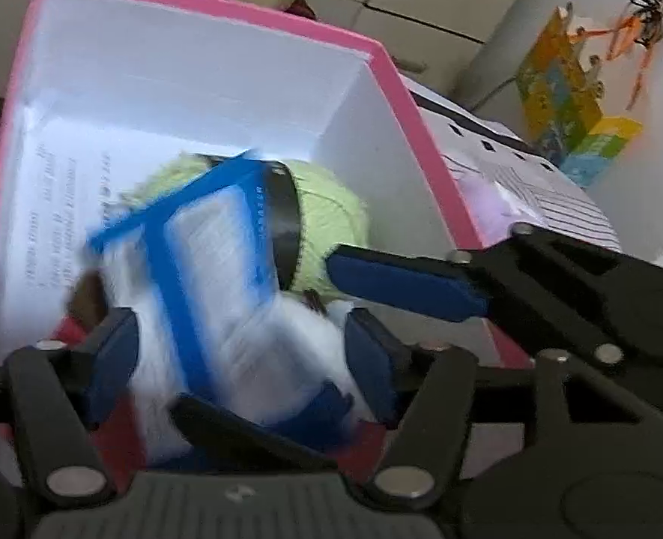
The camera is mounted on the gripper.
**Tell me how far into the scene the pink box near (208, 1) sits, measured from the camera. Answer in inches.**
10.6 in.

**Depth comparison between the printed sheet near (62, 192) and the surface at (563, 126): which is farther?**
The surface at (563, 126).

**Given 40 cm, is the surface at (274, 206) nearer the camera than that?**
Yes.

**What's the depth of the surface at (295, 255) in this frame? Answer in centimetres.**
25.9 cm.

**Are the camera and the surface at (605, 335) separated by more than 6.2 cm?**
Yes.

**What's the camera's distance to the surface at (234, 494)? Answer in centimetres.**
5.8 cm.

